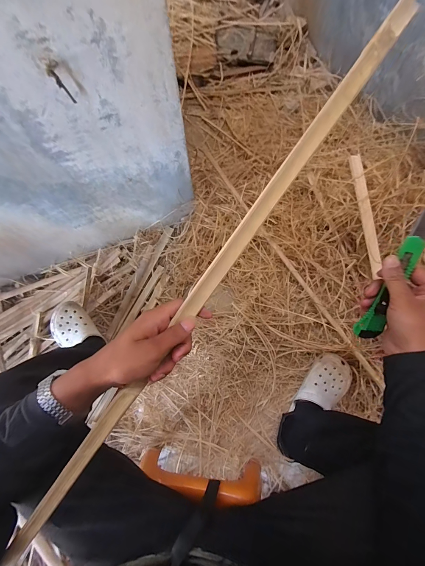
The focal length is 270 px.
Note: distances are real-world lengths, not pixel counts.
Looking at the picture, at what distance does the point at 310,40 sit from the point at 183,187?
0.92 m

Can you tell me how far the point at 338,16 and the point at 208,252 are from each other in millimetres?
967

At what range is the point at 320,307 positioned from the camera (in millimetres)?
709

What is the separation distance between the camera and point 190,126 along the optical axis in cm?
111.7

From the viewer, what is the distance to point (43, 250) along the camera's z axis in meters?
0.83

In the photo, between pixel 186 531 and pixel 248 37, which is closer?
pixel 186 531

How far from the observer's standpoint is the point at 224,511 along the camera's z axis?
0.46m

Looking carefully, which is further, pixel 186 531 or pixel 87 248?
pixel 87 248

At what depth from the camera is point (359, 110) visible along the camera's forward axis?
3.107 ft

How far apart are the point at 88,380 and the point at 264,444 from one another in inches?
25.36

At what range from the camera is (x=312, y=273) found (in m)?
0.75

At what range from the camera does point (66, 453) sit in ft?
1.02

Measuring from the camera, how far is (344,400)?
721 millimetres

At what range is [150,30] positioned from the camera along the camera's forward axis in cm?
44.7

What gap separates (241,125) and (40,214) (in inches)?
31.75

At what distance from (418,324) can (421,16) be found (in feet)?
3.02

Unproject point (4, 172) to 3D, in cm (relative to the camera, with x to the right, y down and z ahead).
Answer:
(-41.3, -21.6, 55.7)

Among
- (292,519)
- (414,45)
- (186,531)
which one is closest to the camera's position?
(186,531)

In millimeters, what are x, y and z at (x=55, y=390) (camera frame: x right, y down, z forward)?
(-166, 115, 276)

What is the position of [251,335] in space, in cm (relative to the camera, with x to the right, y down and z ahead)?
(11.0, 15.4, 76.2)

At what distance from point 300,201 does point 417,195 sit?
288mm

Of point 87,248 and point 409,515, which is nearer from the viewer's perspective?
point 409,515

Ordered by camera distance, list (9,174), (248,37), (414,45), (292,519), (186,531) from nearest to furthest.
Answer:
(186,531), (292,519), (9,174), (414,45), (248,37)
